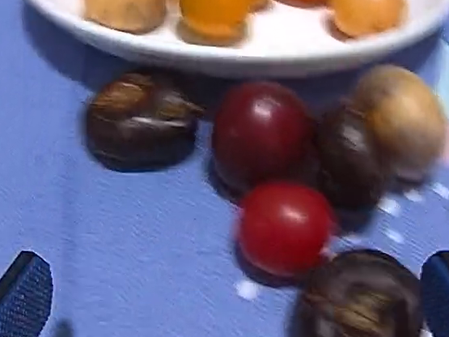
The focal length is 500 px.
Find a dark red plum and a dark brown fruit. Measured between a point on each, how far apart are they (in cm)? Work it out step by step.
Dark red plum: at (263, 138), depth ≈ 16.5 cm
Dark brown fruit: at (141, 122), depth ≈ 18.1 cm
Difference across the image ≈ 4.4 cm
Depth difference = 18.1 − 16.5 = 1.6 cm
Total distance = √(difference across the image² + depth difference²) = √(4.4² + 1.6²) = 4.7 cm
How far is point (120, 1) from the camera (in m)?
0.224
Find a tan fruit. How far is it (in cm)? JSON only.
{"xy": [400, 118], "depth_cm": 16.9}
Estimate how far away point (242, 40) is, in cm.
23.9
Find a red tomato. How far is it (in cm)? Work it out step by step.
Position in the image: (285, 228)
Opposite edges: (261, 275), (303, 184)
Size in pixels = √((303 − 261)² + (275 − 184)²) = 100 px
Actual size ≈ 3.2 cm
Depth = focal length × actual size / size in pixels = 500 × 3.2 / 100 = 16.0 cm
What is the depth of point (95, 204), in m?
0.179
